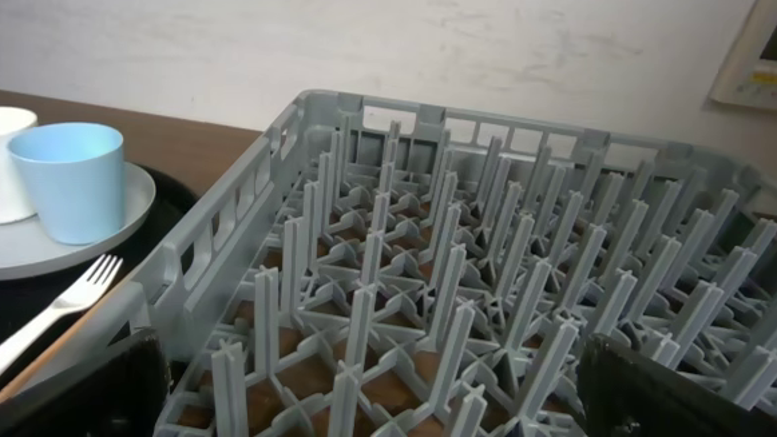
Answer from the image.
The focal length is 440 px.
- For the blue cup near (83, 171) to end up horizontally centred in the image, which way sideways does it need to move?
- Right.
- On screen, is the blue cup near (83, 171) positioned down or up compared with the white fork near (86, 290)?
- Up.
- Give the horizontal direction the white fork near (86, 290) has to move in to be centred in the image.
- Right.
